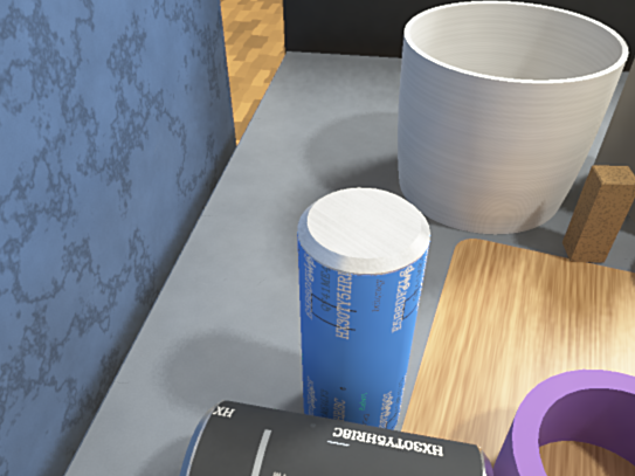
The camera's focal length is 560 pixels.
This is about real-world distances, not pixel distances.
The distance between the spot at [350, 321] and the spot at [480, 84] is 20.1 cm.
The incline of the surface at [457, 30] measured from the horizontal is 89°.
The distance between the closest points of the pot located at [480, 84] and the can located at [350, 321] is 14.8 cm.
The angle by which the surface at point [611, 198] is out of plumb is 0°.
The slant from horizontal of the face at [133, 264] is 90°.
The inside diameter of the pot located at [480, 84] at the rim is 14.2 cm.
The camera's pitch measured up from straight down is 50°.
